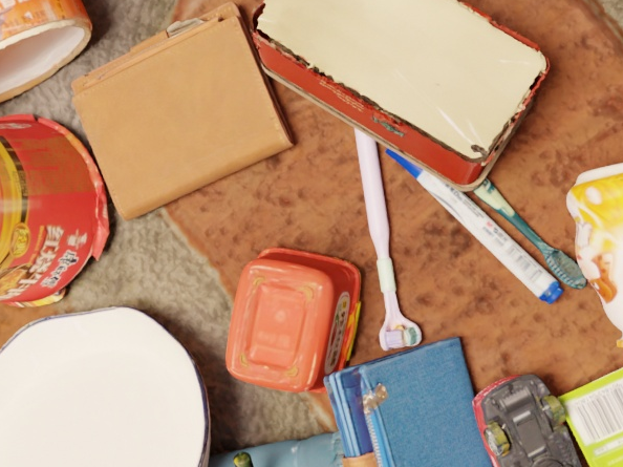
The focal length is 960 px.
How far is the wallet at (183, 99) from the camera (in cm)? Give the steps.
Edges: (91, 148), (265, 76)
Real size parallel to the image plane: about 12.8 cm
Size in the image = sqrt((265 - 91)^2 + (148 - 76)^2) = 188 px
Distance = focal length * real size / size in the image = 960 * 12.8 / 188 = 65.4 cm
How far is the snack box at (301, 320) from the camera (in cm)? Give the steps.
Edges: (292, 249), (292, 392)
Real size parallel to the image plane: about 9.2 cm
Size in the image = 392 - 249 = 143 px
Distance = focal length * real size / size in the image = 960 * 9.2 / 143 = 61.8 cm
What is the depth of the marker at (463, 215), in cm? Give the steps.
Edges: (391, 150), (552, 303)
Real size parallel to the image plane: about 14.3 cm
Size in the image = sqrt((552 - 391)^2 + (303 - 150)^2) = 222 px
Distance = focal length * real size / size in the image = 960 * 14.3 / 222 = 61.8 cm
